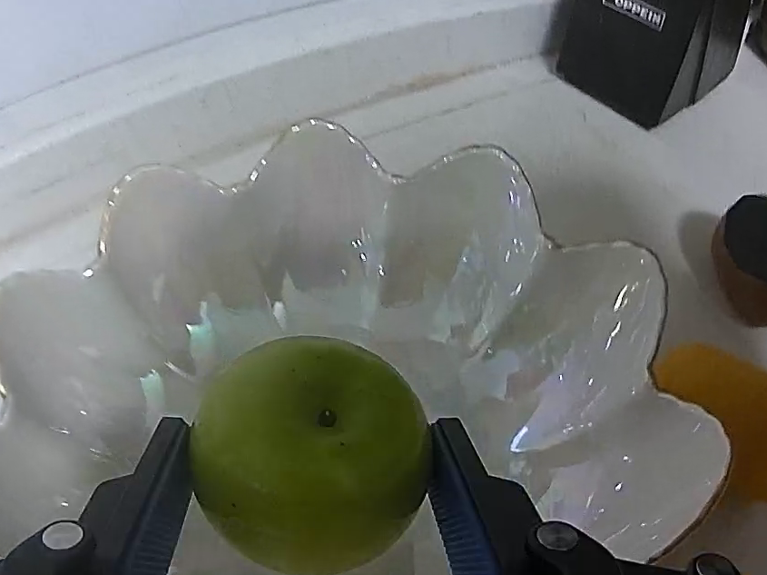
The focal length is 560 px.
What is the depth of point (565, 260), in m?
0.158
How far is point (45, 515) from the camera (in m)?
0.129
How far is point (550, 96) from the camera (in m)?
0.312
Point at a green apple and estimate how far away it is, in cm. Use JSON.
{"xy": [307, 443], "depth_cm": 9.7}
